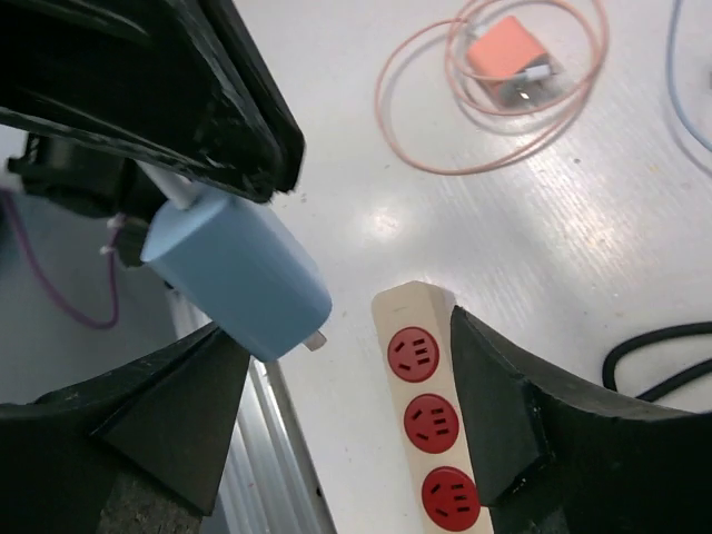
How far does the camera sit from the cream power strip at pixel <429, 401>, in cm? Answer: Estimated at 28 cm.
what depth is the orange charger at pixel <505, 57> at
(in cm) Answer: That's 30 cm.
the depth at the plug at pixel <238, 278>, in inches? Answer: Roughly 4 in from the viewpoint.
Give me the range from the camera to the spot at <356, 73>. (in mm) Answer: 395 mm or so.
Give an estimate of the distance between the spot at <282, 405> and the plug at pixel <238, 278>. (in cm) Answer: Just about 29 cm.
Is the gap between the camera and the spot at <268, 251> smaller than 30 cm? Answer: Yes.
